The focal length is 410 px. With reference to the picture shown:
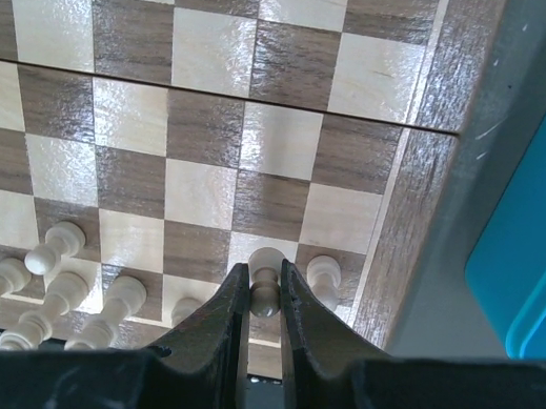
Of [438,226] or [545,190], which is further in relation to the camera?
[438,226]

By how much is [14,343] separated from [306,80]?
15.6 cm

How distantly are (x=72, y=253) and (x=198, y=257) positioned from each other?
0.06 meters

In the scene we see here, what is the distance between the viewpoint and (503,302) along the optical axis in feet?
0.55

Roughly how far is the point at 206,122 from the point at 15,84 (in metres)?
0.08

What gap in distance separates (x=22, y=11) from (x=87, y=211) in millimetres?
83

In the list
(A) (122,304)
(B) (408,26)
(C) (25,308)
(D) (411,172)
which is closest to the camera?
(B) (408,26)

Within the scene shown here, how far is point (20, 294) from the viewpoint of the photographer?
0.21 metres

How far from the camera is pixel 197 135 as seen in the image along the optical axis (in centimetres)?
16.8

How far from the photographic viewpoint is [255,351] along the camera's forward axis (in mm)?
213

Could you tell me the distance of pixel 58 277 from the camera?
0.20 meters

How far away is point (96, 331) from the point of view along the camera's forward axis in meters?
0.17

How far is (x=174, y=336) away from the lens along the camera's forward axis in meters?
0.08

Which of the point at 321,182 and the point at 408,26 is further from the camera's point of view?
the point at 321,182

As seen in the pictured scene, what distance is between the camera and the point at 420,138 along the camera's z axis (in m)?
0.16

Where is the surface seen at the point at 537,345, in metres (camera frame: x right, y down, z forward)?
(0.127, 0.068, 0.193)

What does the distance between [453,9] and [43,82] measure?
157 mm

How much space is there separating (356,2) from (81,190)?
0.14 m

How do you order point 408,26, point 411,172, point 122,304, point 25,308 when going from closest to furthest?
1. point 408,26
2. point 411,172
3. point 122,304
4. point 25,308

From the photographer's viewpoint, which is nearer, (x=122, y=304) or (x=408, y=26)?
(x=408, y=26)

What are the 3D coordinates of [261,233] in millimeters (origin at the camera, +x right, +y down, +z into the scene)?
(-5, 13, 184)

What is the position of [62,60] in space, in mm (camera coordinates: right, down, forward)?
(-82, -56, 161)

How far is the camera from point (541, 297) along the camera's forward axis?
0.15m
